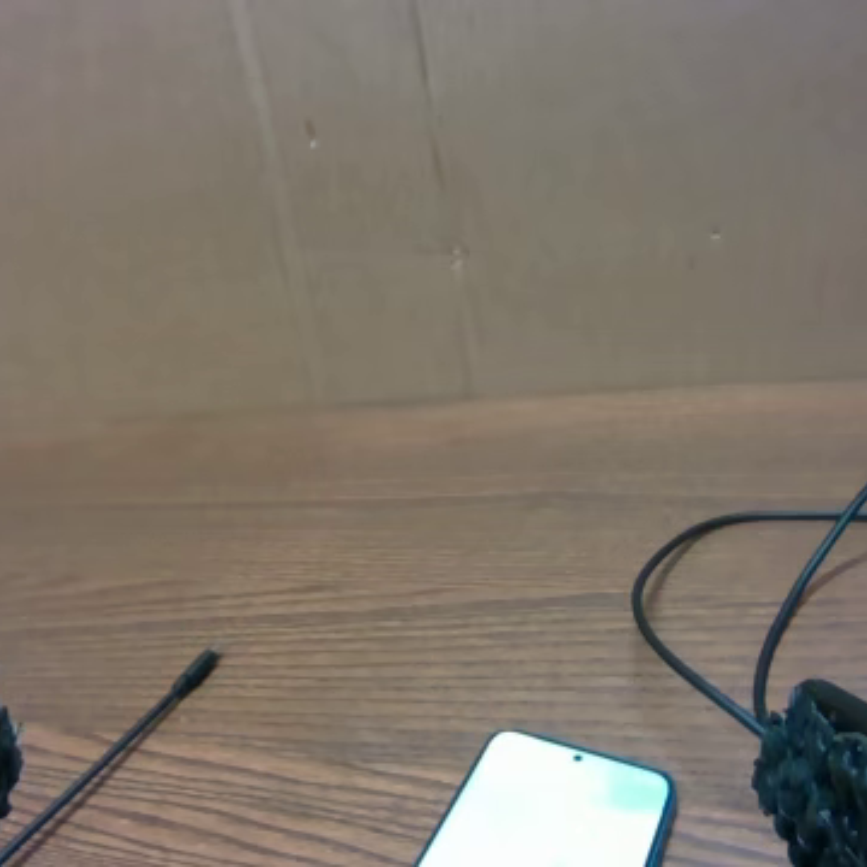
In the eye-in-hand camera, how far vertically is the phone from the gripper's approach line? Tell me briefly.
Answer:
Roughly 166 mm down.
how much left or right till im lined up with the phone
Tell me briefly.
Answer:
55 mm to the right, approximately.
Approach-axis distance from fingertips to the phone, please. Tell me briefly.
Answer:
About 126 mm, forward only.
